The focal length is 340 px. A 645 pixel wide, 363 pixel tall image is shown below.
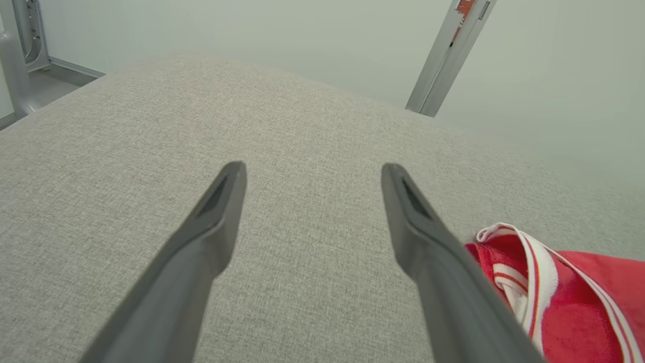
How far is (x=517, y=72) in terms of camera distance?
69.8 centimetres

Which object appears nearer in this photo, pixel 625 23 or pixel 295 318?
pixel 295 318

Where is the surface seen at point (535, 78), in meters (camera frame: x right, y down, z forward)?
(0.438, -0.214, 0.698)

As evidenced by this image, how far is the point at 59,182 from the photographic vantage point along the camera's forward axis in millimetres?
225

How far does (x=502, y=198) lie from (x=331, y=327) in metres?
0.225

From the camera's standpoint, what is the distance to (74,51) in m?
0.845

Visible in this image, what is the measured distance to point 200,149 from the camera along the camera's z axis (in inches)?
11.15

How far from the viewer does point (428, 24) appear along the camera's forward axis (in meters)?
0.673

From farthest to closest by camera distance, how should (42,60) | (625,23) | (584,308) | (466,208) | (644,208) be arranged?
(42,60) → (625,23) → (644,208) → (466,208) → (584,308)

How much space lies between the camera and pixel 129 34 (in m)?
0.788

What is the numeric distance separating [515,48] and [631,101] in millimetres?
266

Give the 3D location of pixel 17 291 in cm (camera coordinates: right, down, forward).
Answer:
(-16.4, 6.0, 17.2)

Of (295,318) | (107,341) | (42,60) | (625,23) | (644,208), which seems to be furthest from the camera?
(42,60)

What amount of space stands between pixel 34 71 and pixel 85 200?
0.991 meters

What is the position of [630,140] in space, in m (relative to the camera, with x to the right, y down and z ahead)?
(0.663, -0.088, 0.737)

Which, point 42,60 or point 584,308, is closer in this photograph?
point 584,308

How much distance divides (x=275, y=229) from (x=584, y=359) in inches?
7.73

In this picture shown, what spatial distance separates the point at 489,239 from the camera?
0.842 feet

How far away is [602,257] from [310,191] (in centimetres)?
22.1

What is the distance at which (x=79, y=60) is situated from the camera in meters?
0.858

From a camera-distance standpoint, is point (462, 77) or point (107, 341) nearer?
point (107, 341)

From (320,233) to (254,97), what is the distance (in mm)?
200

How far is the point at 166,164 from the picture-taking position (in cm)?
26.0
